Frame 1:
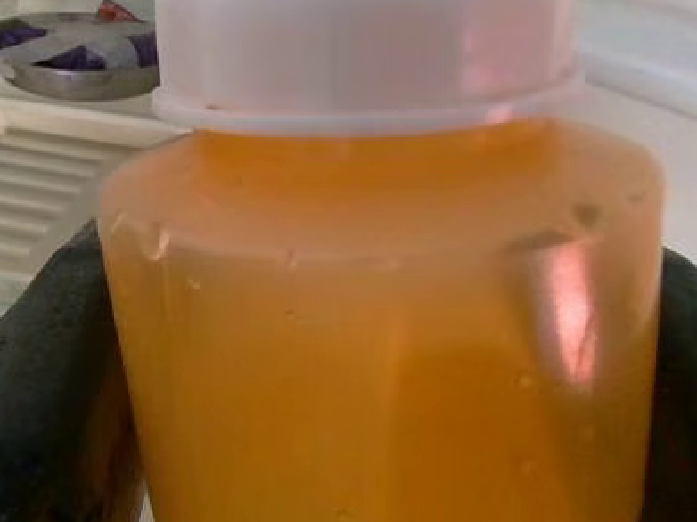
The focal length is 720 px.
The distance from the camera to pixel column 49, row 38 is fifty centimetres.
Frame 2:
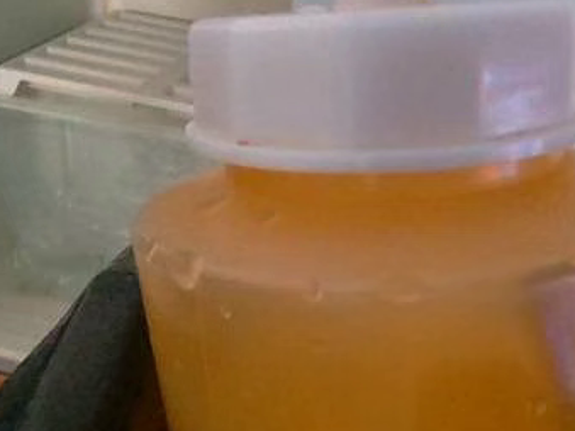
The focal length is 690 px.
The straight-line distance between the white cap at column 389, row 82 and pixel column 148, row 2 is eighty centimetres.
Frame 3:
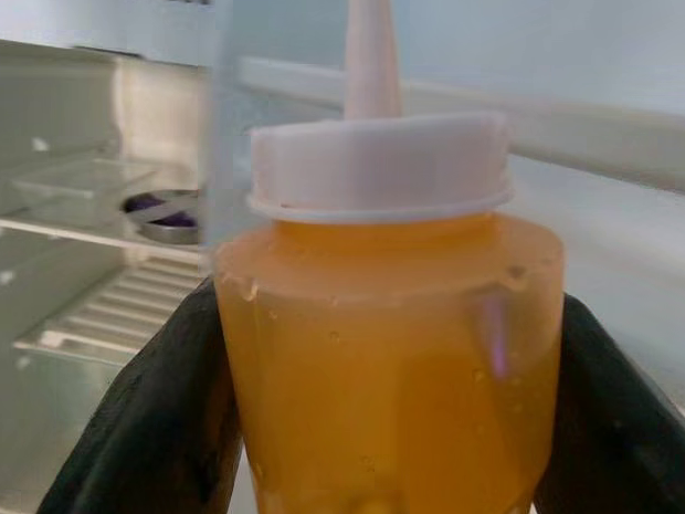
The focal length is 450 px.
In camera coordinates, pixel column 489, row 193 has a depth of six centimetres.
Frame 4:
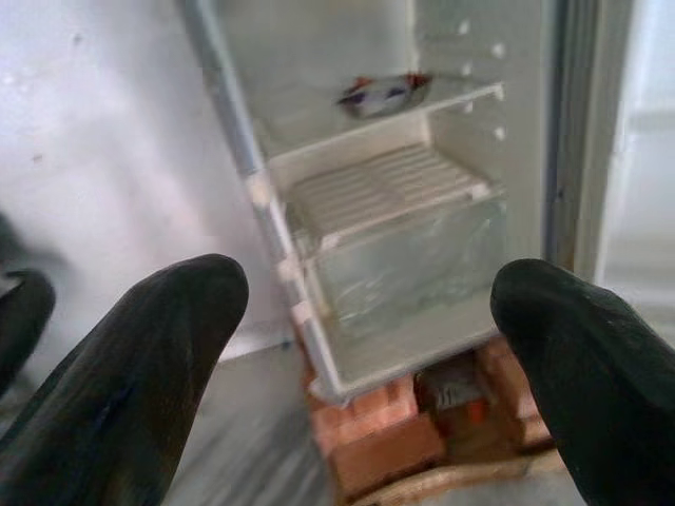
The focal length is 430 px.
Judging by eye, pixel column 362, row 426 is seventy-nine centimetres from the camera.
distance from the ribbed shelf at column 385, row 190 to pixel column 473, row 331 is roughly thirty centimetres
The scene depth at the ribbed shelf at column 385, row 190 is seventy-five centimetres.
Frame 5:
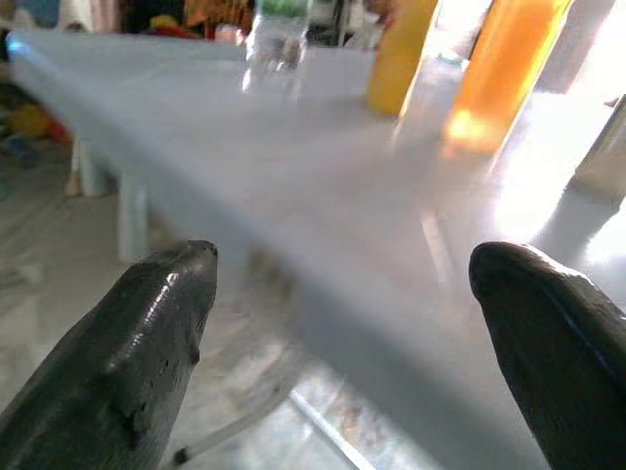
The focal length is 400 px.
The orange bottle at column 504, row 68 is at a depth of thirty centimetres.
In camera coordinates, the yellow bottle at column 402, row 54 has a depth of thirty-four centimetres.
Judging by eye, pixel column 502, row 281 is nine centimetres from the camera.
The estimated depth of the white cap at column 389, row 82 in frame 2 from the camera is six centimetres.
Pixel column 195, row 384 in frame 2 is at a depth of six centimetres.
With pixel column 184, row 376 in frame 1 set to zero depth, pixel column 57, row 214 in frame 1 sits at fifty-six centimetres.
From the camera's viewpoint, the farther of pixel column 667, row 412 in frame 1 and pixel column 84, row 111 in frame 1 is pixel column 84, row 111 in frame 1.
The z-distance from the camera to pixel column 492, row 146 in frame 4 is sixty-nine centimetres.
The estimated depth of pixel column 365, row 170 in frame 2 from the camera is six centimetres.
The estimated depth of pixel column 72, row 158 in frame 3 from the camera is sixty-one centimetres.
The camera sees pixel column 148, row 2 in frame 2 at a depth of eighty centimetres.
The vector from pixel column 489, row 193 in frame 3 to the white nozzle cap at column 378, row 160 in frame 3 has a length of two centimetres.
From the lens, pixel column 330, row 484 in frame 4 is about eighty-five centimetres away.
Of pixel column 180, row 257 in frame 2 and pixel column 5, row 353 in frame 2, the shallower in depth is pixel column 180, row 257 in frame 2.
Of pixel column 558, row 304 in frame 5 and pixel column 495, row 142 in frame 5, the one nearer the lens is pixel column 558, row 304 in frame 5.
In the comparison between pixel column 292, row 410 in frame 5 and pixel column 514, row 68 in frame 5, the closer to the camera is pixel column 514, row 68 in frame 5.
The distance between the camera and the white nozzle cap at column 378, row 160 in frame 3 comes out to six centimetres.
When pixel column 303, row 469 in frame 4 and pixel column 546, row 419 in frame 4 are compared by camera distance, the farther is pixel column 303, row 469 in frame 4.
